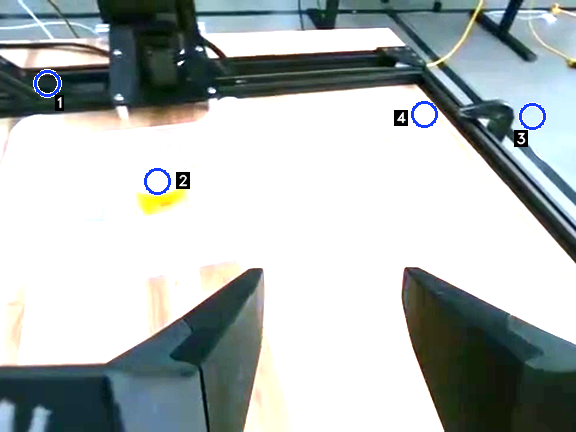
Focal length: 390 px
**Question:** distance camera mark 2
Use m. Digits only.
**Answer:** 0.304

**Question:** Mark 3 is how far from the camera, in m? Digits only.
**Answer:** 2.159

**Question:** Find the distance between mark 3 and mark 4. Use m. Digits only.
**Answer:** 2.086

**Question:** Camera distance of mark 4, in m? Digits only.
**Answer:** 0.521

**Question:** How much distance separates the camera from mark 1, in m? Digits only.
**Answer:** 0.444

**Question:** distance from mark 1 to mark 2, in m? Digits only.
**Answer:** 0.252

